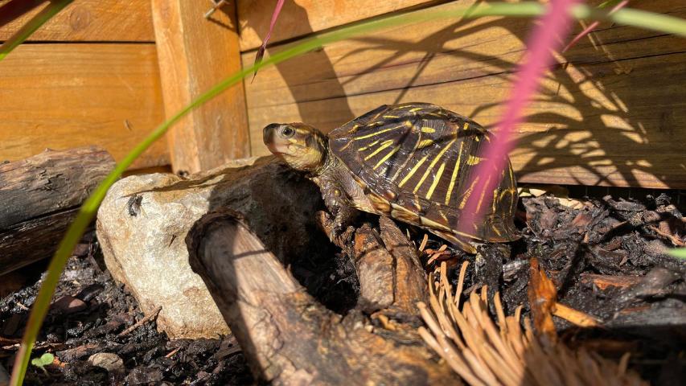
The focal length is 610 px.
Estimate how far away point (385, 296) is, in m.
0.288
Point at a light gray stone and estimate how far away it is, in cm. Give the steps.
Pixel: (167, 223)
Edge pixels: (111, 271), (310, 182)
Apparent size = sqrt((310 - 111)^2 + (271 - 182)^2) = 218 px
True size: about 13.5 cm
Distance from the camera = focal length * true size / apparent size = 610 * 13.5 / 218 = 37.8 cm
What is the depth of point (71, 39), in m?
0.470
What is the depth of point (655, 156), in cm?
38.4
